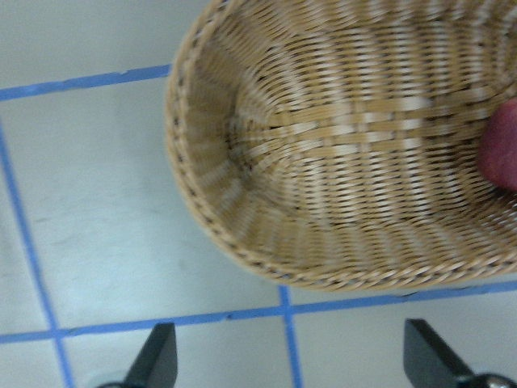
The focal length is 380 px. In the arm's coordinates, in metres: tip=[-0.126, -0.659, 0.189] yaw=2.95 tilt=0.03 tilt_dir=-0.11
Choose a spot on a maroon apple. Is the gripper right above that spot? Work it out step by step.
Maroon apple: pixel (498, 147)
Going straight down, the gripper lands at: (281, 246)
Offset right in the image ≈ 0.164 m
Offset up in the image ≈ 0.074 m
Image right, in the arm's axes = (cos(yaw), sin(yaw)) = (cos(2.95), sin(2.95)) = (-0.982, 0.190)
Image up, in the arm's axes = (-sin(yaw), cos(yaw)) = (-0.190, -0.982)
Move = offset right * image right + offset up * image up = 0.164 * (-0.982, 0.190) + 0.074 * (-0.190, -0.982) = (-0.175, -0.042) m
Goal = tip + move = (-0.126, -0.659) + (-0.175, -0.042) = (-0.301, -0.701) m
Distance to move = sqrt((-0.175)^2 + (-0.042)^2) = 0.180 m
Lined up (within 0.02 m)? 0.180 >= 0.02, so no
